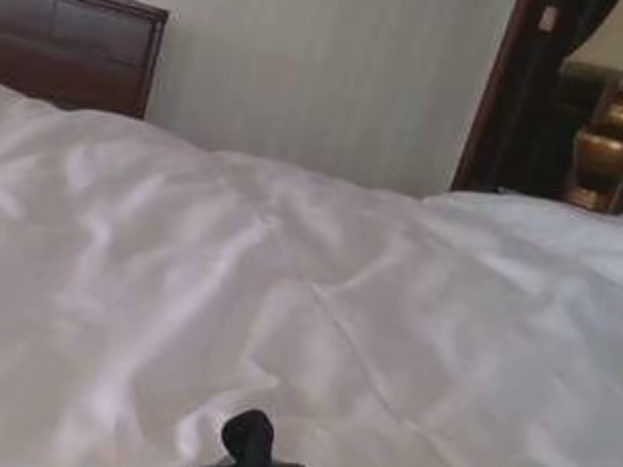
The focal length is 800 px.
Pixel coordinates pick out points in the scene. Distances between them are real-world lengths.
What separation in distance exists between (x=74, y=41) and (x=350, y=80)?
4.380ft

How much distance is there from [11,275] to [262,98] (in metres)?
3.139

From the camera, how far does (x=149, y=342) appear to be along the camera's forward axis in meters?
0.484

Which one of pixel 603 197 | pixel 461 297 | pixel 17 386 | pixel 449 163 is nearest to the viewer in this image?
pixel 17 386

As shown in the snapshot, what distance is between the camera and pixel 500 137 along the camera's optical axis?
3.803 meters

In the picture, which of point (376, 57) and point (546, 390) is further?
point (376, 57)

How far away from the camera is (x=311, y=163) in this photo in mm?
3743

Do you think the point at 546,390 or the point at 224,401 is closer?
the point at 224,401

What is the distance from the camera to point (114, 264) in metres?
0.610

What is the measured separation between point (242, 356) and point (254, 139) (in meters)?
3.174

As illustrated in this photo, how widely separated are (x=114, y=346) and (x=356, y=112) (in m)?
3.346

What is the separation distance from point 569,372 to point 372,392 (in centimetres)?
25.1

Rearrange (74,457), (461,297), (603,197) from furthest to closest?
(603,197), (461,297), (74,457)

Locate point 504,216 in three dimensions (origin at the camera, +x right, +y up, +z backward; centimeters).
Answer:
(37.0, 3.0, -163.2)

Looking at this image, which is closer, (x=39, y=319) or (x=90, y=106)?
(x=39, y=319)

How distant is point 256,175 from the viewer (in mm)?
1333

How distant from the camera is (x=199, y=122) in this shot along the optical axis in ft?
11.620

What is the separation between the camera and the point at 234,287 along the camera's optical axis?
627mm

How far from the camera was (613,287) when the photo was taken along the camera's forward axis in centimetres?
111.3

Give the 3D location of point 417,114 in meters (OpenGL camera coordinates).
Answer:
(0.472, 0.539, -3.835)

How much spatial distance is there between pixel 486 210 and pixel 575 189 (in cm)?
115.7

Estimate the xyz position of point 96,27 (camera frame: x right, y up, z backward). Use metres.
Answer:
(-0.766, 0.733, -2.833)

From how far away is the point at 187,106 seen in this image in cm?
350.7
